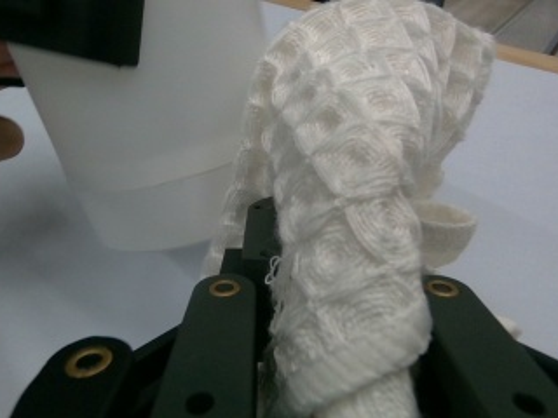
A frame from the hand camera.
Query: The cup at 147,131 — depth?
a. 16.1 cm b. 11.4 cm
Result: b
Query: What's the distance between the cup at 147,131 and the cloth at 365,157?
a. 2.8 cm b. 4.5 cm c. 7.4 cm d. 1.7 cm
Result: c
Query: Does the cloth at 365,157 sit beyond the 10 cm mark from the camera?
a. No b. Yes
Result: a
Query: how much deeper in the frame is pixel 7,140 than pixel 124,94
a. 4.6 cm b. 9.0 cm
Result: a
